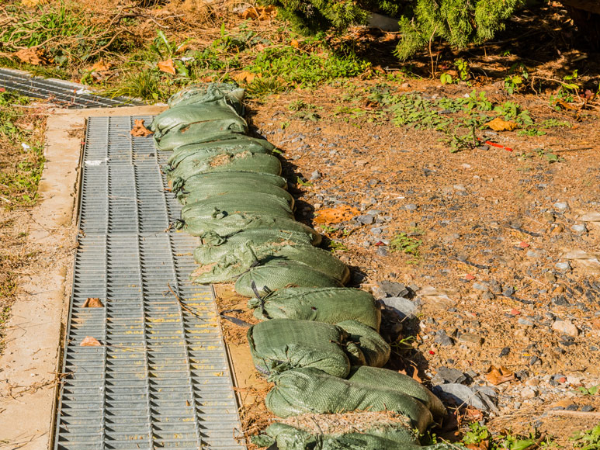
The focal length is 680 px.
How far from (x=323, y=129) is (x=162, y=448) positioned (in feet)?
13.3

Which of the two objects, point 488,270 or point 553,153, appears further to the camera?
point 553,153

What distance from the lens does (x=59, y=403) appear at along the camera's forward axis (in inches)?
129

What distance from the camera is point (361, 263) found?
464 cm

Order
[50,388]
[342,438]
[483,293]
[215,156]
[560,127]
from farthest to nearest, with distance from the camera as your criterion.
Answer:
[560,127] > [215,156] > [483,293] > [50,388] > [342,438]

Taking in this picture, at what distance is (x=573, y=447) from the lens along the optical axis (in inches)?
119

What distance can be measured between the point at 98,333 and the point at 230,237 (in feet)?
3.40

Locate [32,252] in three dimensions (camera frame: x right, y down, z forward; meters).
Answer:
(-1.79, 0.18, 4.54)

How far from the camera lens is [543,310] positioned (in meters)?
4.16

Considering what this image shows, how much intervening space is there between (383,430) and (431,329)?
1.24 m

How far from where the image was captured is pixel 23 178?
556 cm

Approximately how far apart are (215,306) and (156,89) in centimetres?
400

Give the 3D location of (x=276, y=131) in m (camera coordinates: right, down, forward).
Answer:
(-0.23, -0.90, 6.59)

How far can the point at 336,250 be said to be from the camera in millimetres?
4780

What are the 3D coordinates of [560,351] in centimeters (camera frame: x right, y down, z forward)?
(146, 71, 384)

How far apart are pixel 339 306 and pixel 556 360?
4.11 feet

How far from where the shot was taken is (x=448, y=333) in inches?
157

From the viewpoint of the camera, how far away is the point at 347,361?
325 cm

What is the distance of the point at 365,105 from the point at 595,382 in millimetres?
4008

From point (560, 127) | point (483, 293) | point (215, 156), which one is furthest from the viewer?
point (560, 127)

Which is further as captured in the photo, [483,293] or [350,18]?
[350,18]

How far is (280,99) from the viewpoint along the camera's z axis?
7.23 metres

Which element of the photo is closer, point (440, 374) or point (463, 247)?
point (440, 374)
